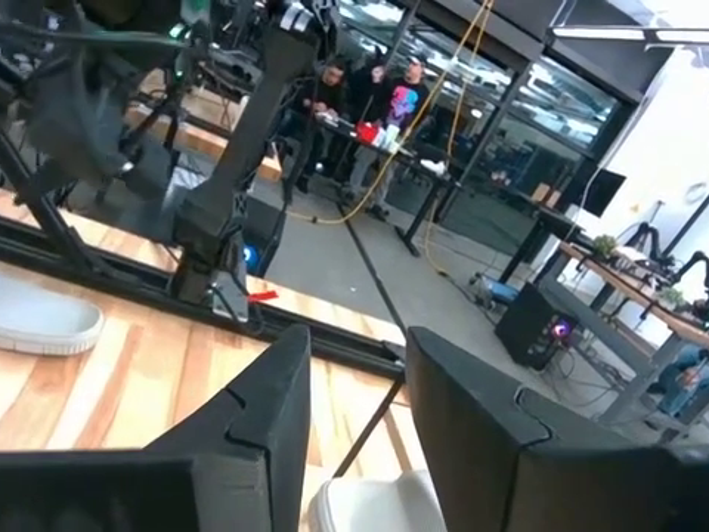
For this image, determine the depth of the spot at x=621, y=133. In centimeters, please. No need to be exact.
517 cm
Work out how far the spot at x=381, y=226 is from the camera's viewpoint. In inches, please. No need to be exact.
196 in
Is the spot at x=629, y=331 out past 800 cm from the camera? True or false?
false
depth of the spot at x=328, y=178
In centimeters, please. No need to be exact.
471 cm
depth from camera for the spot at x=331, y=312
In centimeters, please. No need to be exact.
85 cm
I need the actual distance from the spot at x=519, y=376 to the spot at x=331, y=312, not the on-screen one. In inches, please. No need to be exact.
107 in
